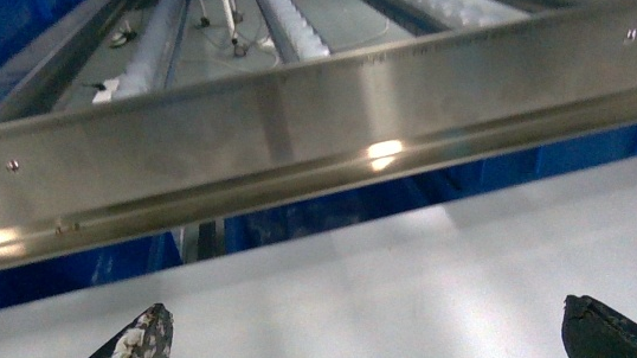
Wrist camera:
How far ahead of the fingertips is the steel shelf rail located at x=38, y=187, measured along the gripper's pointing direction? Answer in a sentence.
Along the tool axis, the steel shelf rail located at x=38, y=187 sits beyond the tool tip by 7.2 in.

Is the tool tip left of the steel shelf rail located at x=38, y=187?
Nope.

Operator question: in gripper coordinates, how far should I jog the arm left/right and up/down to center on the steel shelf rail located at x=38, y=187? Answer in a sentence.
The sideways and vertical offset from the gripper's axis to the steel shelf rail located at x=38, y=187 is 7.2 in left and 2.6 in down.

